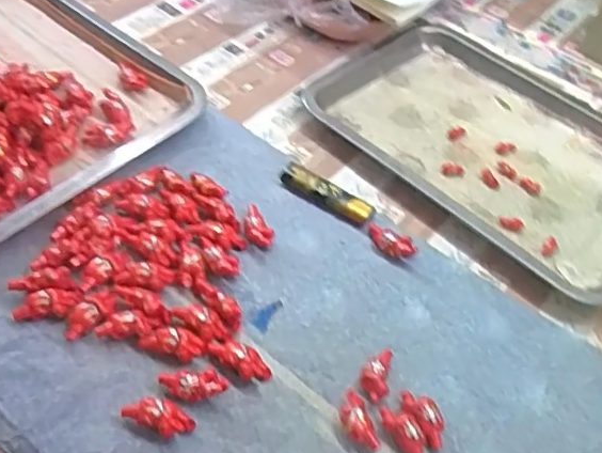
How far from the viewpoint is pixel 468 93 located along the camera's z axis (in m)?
0.617

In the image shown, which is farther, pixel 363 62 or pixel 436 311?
pixel 363 62

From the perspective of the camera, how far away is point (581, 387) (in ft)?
1.385

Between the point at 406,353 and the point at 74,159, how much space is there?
30.0cm

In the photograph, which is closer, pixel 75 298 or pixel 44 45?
pixel 75 298

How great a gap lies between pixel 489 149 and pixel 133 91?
322 millimetres

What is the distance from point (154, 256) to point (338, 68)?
271 millimetres

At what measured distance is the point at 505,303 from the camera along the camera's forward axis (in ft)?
1.511

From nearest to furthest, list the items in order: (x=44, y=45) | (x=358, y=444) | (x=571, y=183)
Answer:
(x=358, y=444) < (x=571, y=183) < (x=44, y=45)

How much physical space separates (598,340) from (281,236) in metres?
0.241

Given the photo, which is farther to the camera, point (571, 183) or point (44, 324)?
point (571, 183)

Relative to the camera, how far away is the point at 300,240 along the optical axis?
478mm

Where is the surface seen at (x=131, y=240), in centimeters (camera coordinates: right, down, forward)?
(-12.2, 1.0, 45.2)

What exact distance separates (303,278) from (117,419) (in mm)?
158

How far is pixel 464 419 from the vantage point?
1.312 feet

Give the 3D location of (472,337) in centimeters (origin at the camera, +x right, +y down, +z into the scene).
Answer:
(12.0, 7.7, 43.9)

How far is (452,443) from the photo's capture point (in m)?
0.386

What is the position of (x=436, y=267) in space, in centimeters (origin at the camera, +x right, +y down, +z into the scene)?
(10.2, 3.1, 47.4)

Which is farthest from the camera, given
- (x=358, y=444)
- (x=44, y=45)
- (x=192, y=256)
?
(x=44, y=45)

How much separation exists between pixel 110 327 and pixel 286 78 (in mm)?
308

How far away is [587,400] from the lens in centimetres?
41.6

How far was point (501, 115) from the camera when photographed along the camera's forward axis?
1.964 feet

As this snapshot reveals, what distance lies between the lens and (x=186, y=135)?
528mm
